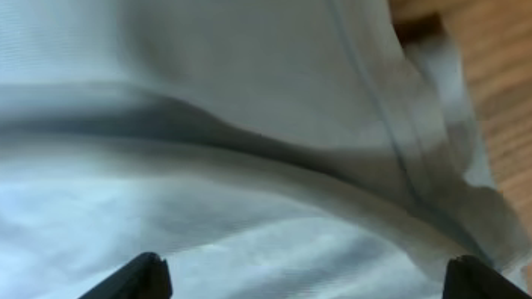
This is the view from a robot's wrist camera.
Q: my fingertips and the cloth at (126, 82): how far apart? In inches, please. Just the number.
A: 2.9
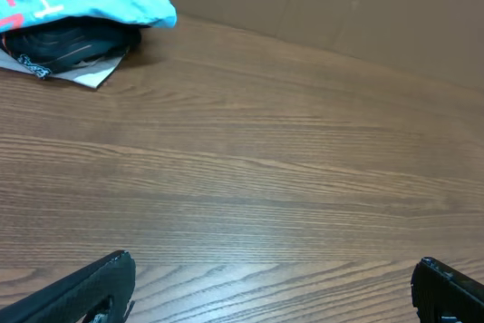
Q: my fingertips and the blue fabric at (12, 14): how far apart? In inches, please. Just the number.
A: 17.3
